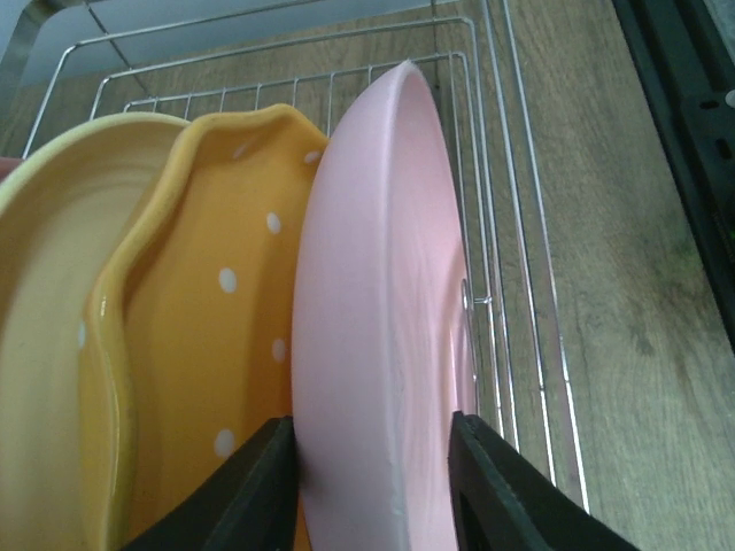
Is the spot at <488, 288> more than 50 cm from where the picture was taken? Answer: No.
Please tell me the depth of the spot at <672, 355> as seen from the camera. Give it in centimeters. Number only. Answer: 24.9
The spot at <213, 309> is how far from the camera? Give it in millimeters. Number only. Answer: 124
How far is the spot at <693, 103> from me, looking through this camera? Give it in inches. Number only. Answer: 11.6
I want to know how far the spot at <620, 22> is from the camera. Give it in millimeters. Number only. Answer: 339
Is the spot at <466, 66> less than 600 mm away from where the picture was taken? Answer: Yes.
